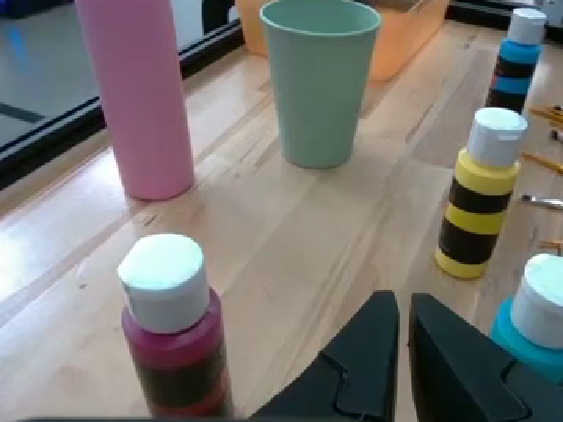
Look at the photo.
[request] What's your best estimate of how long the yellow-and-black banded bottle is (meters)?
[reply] 0.101 m
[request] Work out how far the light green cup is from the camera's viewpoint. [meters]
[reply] 0.343 m
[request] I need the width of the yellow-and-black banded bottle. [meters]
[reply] 0.032 m
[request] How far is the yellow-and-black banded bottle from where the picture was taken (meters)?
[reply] 0.269 m
